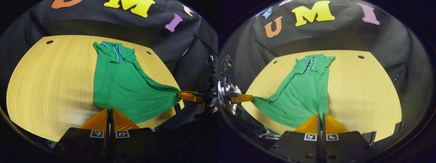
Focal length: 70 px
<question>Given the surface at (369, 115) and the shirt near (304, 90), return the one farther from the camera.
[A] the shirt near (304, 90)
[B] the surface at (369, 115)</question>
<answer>A</answer>
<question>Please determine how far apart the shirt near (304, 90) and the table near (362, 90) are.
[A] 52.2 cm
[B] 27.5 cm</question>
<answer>B</answer>
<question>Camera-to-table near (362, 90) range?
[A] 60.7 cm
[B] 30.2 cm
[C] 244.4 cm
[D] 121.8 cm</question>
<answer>B</answer>
